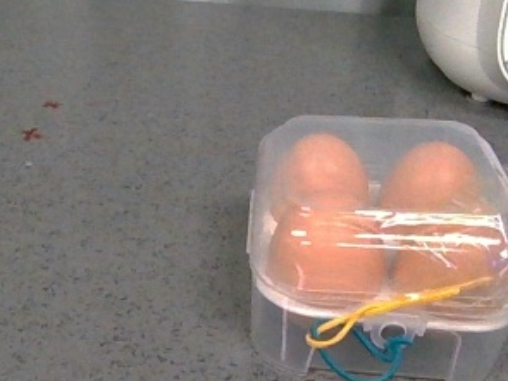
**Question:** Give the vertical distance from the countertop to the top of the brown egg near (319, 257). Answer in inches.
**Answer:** 2 in

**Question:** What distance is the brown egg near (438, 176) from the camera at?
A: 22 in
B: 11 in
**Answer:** B: 11 in

